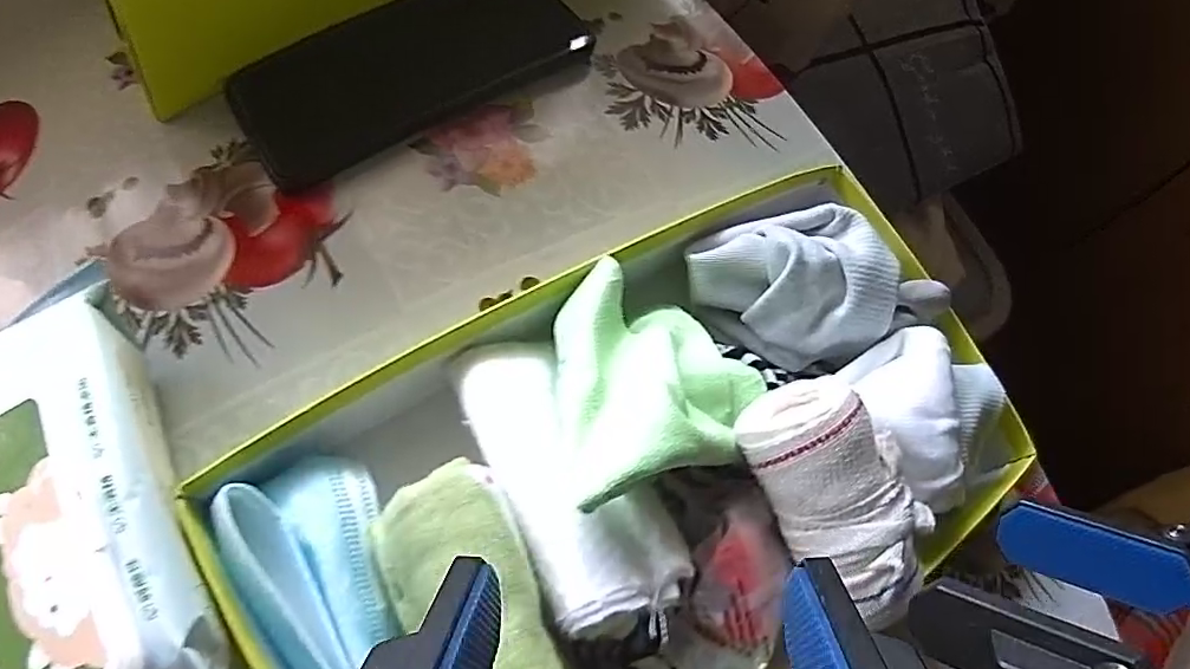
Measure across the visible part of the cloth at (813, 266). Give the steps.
Physical size ≈ 5.9 cm
Opposite edges: (800, 210), (836, 366)
Size in the image = √((836 − 800)² + (366 − 210)²) = 160 px
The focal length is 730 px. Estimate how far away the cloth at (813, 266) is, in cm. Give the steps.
Depth = focal length × physical size / size in the image = 730 × 5.9 / 160 = 26.9 cm
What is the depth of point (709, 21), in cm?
34.9
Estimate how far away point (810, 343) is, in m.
0.26
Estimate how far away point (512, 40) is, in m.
0.30
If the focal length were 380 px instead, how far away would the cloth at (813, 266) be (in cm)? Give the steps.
Depth = focal length × physical size / size in the image = 380 × 5.9 / 160 = 14.0 cm
